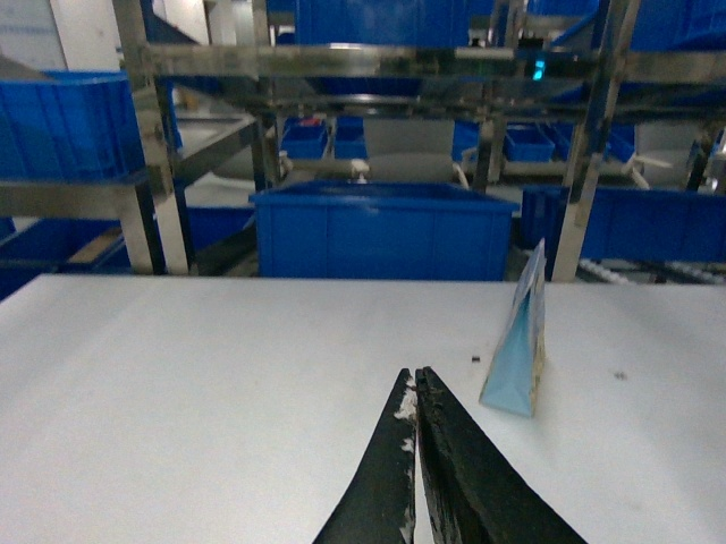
* **pixel (564, 417) depth:** 49.1 cm
* **distance from pixel (270, 132) to pixel (264, 380):** 97.6 cm
* **pixel (144, 147) depth:** 69.0 cm
* **pixel (32, 439) distance from lens:** 45.7 cm
* **depth diff pixel (270, 132) - pixel (279, 268):** 48.9 cm
